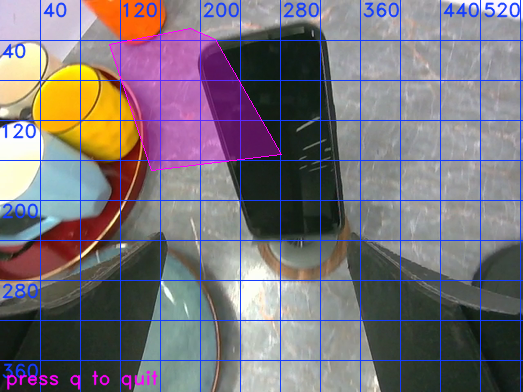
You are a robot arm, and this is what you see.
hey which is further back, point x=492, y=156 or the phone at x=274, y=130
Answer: point x=492, y=156
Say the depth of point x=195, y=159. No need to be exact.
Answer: about 38 cm
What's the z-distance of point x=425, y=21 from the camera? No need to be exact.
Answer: about 36 cm
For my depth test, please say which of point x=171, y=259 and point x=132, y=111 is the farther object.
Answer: point x=132, y=111
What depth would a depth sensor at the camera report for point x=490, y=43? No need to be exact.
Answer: about 34 cm
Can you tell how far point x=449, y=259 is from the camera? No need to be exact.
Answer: about 29 cm
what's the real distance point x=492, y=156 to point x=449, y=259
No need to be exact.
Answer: about 11 cm
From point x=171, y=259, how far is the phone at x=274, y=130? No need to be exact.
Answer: about 19 cm
